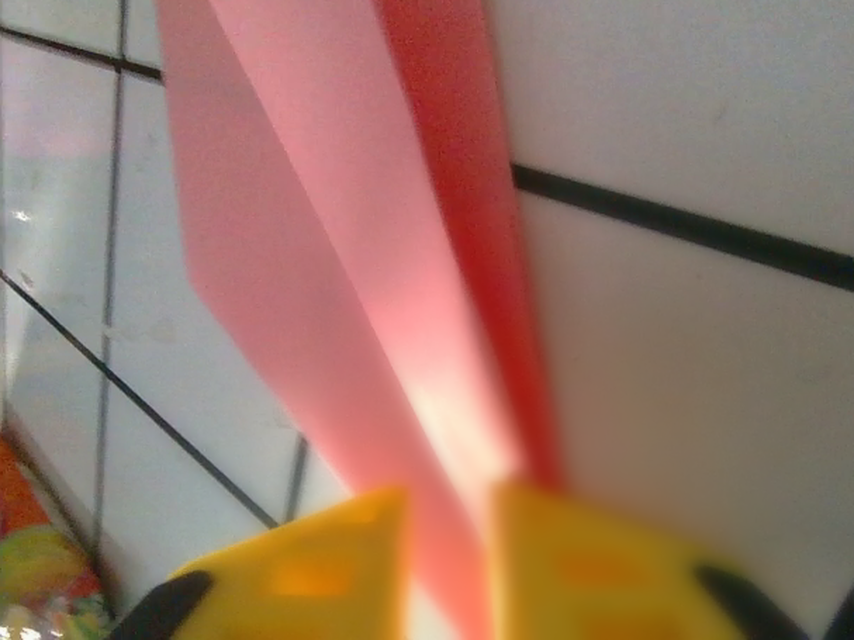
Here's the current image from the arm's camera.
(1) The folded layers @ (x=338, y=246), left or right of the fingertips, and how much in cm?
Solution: Left: 2.2 cm.
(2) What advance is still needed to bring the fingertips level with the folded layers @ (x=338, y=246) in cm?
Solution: 4.0 cm.
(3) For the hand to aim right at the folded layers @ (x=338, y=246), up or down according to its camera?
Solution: Up.
